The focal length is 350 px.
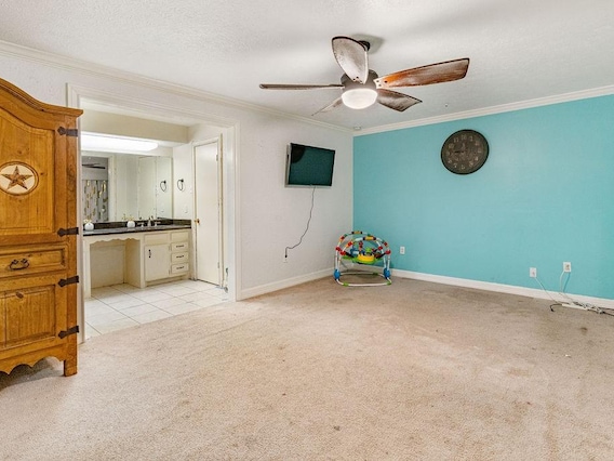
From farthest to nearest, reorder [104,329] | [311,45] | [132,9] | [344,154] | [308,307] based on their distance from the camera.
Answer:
[344,154], [308,307], [104,329], [311,45], [132,9]

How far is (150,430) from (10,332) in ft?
3.72

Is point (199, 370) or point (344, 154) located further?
point (344, 154)

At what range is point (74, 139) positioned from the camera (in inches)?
93.4

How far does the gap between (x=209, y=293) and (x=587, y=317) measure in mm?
4190

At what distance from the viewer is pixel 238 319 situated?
3487 mm

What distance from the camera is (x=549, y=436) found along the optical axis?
67.6 inches

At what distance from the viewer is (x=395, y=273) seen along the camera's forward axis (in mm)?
5421

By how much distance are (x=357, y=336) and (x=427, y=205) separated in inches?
107

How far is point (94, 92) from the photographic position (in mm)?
2980

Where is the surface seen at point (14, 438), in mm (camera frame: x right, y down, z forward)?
(-1416, 1008, 1730)

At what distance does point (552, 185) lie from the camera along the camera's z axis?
4.02m

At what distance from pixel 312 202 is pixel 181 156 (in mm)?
2204

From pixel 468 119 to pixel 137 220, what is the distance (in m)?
4.96

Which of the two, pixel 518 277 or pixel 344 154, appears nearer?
pixel 518 277

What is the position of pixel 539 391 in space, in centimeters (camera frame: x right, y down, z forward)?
(141, 97, 213)

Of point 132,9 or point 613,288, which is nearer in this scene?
point 132,9

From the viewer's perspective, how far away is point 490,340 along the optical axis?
115 inches

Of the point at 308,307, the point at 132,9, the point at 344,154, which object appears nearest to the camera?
the point at 132,9

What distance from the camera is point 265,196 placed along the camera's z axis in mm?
4487

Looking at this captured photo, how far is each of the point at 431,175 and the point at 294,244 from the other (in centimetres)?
217

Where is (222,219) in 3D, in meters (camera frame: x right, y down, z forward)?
(-1.10, -0.15, 4.59)

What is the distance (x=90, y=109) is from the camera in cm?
437
